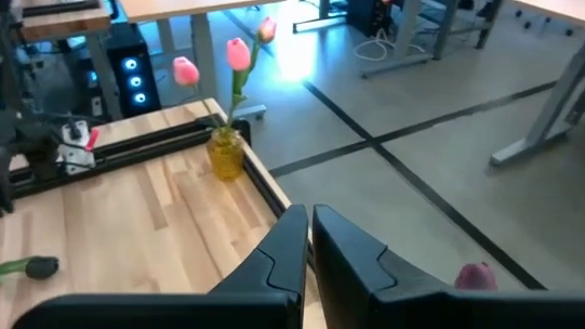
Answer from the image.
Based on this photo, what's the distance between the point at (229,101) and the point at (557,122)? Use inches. approx. 86.6 inches
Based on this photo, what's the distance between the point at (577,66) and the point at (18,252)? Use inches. approx. 94.0 inches
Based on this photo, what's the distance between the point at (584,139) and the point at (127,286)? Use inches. approx. 109.7 inches
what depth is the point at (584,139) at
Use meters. approx. 2.293 meters
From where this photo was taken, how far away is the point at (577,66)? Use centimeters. approx. 182.3 centimeters
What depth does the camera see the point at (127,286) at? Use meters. approx. 0.541 meters
